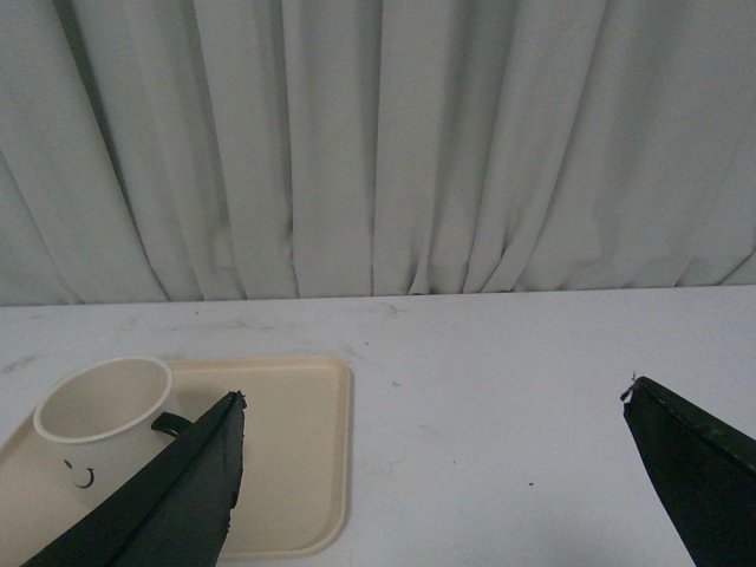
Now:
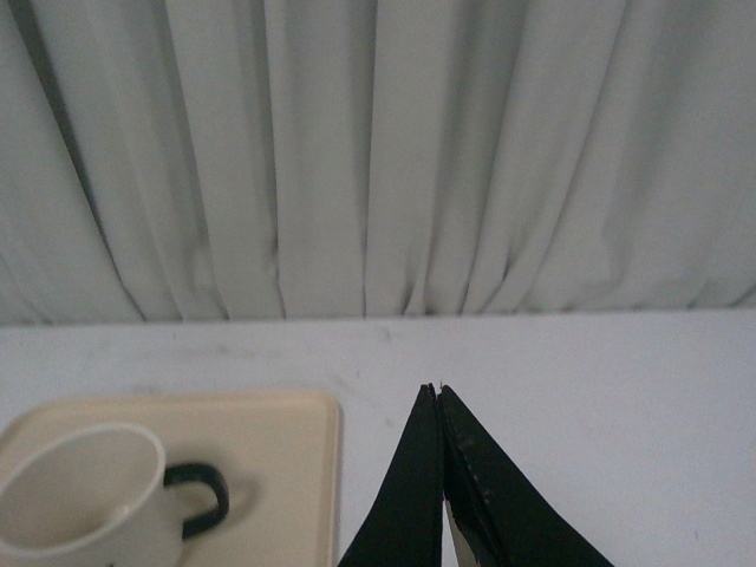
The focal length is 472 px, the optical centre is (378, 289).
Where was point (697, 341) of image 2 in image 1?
[683, 315]
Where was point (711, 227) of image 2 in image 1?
[693, 207]
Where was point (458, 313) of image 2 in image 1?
[460, 291]
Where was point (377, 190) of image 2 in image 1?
[383, 174]
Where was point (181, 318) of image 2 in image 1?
[202, 298]
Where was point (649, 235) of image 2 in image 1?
[635, 215]
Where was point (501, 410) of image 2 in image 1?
[498, 374]
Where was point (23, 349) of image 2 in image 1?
[60, 325]
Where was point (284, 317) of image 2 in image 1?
[297, 295]
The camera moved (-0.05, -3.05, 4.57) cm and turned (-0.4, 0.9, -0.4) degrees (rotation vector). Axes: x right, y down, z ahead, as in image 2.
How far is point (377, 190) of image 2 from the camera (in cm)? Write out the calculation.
In image 1: (383, 174)
Lens distortion: small
Without the rotation = (383, 174) rotated by (0.4, -0.9, 0.4) degrees = (376, 171)
Shift in y = 171 − 190 = -19 px
Pixels from centre = 171 − 289 = -118 px
Depth = (focal length × move down − pixels from centre × move ahead) ÷ shift = (472 × (-3.05) − (-118) × 4.57) ÷ (-19) = (-1439.6 − (-539.26)) ÷ (-19) = -900.34 ÷ (-19) = 47.4 cm
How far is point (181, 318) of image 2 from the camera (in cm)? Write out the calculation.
In image 1: (202, 298)
Lens distortion: small
Without the rotation = (202, 298) rotated by (0.4, -0.9, 0.4) degrees = (193, 293)
Shift in y = 293 − 318 = -25 px
Pixels from centre = 293 − 289 = 4 px
Depth = (focal length × move down − pixels from centre × move ahead) ÷ shift = (472 × (-3.05) − 4 × 4.57) ÷ (-25) = (-1439.6 − 18.28) ÷ (-25) = -1457.88 ÷ (-25) = 58.3 cm
